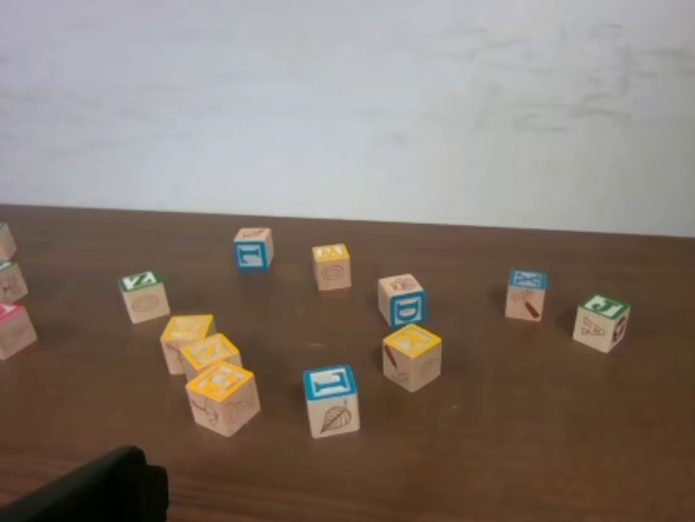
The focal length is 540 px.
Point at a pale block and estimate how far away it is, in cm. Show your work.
Location: (330, 391)
Opposite edges: (326, 367), (338, 434)
Apparent size = sqrt((338 - 326)^2 + (434 - 367)^2) = 68 px
Actual size ≈ 4.2 cm
Distance = focal length * actual size / apparent size = 540 * 4.2 / 68 = 33.4 cm
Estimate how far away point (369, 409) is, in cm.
35.7
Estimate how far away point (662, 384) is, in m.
0.38
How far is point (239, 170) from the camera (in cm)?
62.5
